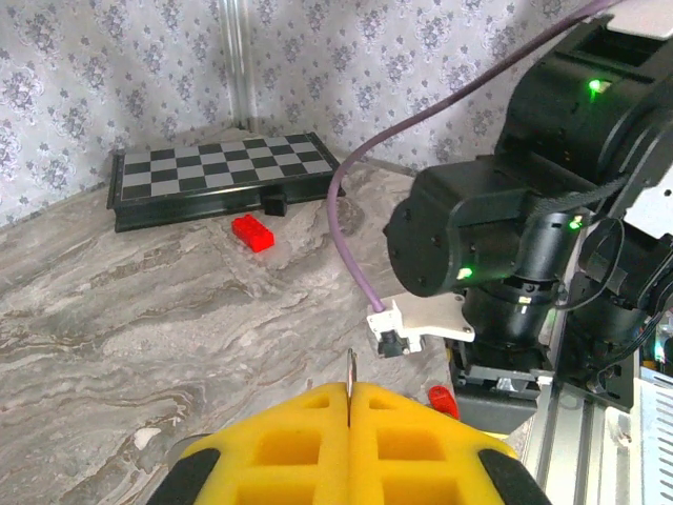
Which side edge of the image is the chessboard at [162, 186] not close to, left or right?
Right
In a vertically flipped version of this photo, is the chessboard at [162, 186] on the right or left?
Left
